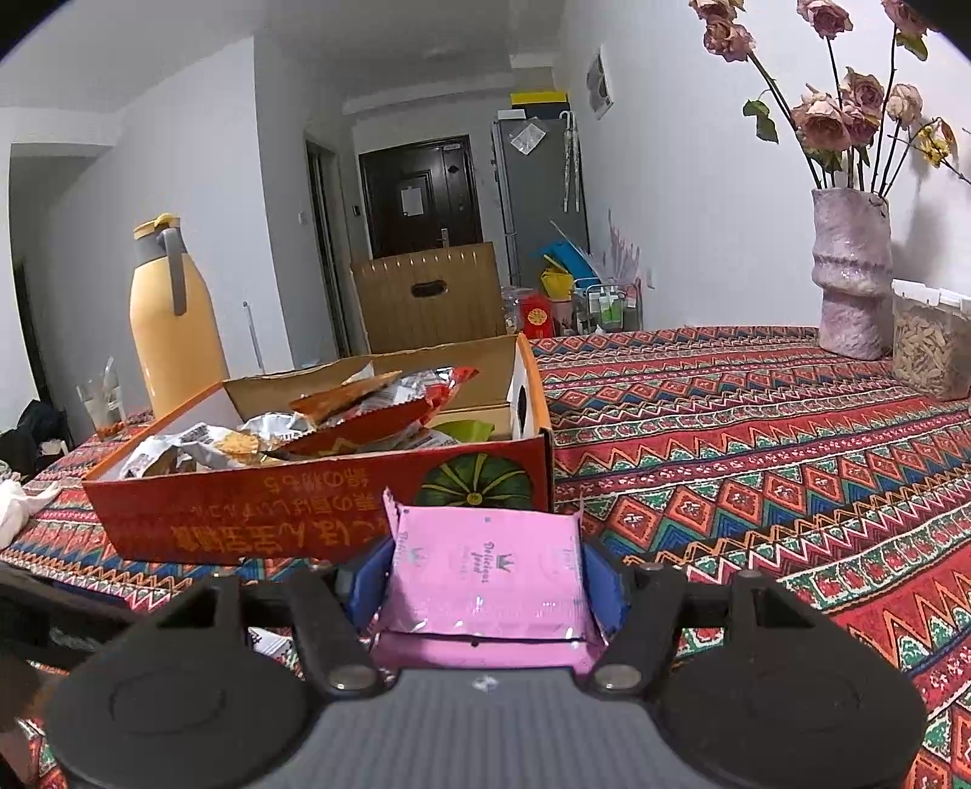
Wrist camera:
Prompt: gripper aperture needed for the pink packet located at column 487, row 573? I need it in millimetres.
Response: 54 mm

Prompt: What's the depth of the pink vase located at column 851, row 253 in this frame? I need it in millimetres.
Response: 413 mm

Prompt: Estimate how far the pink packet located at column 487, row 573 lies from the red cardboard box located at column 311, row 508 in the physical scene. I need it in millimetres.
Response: 134 mm

